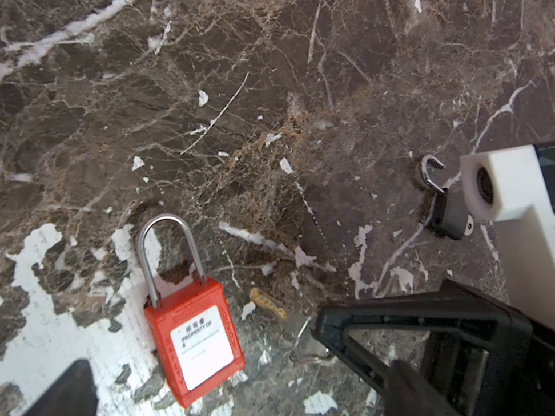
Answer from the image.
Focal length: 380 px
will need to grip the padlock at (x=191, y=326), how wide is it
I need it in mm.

39 mm.

